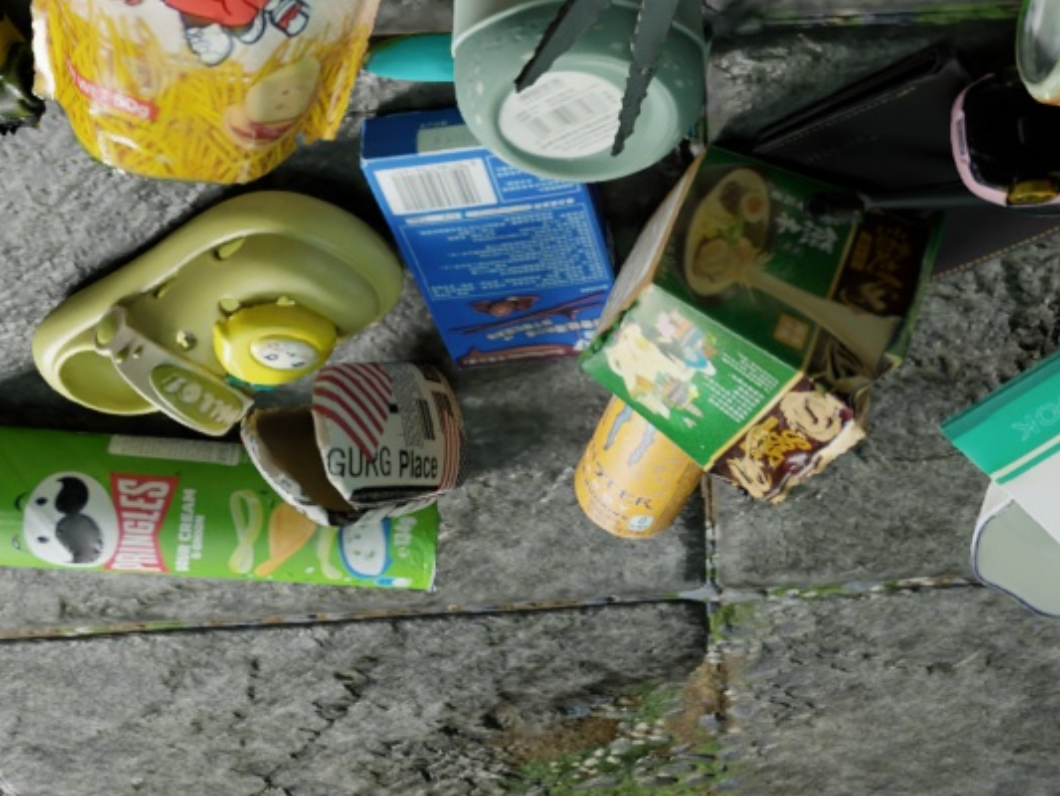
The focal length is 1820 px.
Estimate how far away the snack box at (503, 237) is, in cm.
78.0
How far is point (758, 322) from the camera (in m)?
0.71
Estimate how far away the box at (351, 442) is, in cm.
81.5
